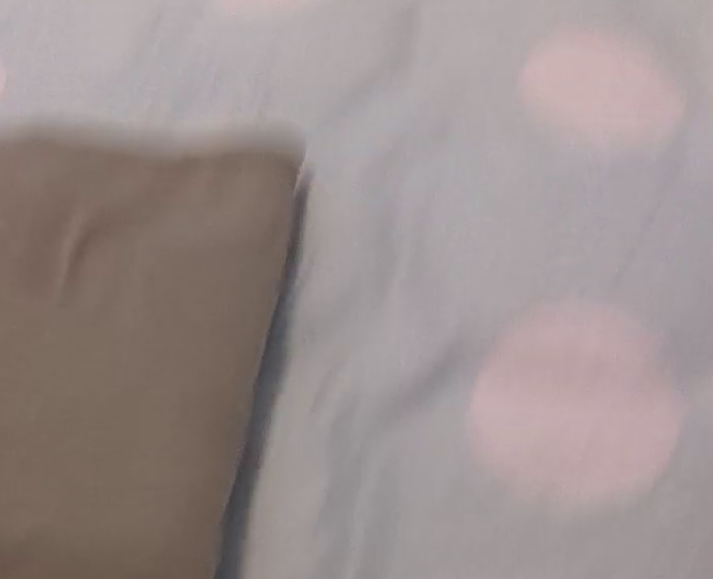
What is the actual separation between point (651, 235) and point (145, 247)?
0.194 m

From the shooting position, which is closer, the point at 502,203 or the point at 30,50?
the point at 502,203

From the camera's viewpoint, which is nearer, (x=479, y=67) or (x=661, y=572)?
(x=661, y=572)

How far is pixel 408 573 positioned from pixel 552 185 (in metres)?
0.160

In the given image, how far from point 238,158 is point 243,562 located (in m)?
0.163

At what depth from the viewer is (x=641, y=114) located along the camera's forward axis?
31.2 cm

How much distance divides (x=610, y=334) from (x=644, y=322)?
1.4cm

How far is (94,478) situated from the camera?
0.235 m

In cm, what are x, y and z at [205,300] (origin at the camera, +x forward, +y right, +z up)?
(27.4, -5.4, -0.4)

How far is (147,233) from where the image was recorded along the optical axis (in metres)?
0.291

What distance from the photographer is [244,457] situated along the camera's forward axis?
0.247 m

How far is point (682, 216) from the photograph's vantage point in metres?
0.282

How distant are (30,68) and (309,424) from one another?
264mm

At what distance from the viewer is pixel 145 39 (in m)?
0.374

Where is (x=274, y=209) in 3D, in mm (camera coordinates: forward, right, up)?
(294, -31, 31)

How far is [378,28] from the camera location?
35.6 cm

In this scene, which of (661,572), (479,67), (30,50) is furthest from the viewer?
(30,50)

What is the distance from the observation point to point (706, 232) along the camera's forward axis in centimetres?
27.7

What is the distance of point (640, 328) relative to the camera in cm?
25.7

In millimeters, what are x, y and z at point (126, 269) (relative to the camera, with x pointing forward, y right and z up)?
(282, -87, 9)

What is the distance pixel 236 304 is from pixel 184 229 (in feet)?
0.141

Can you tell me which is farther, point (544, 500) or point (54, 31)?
point (54, 31)

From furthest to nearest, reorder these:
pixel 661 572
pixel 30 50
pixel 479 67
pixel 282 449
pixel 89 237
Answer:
pixel 30 50 > pixel 479 67 > pixel 89 237 > pixel 282 449 > pixel 661 572
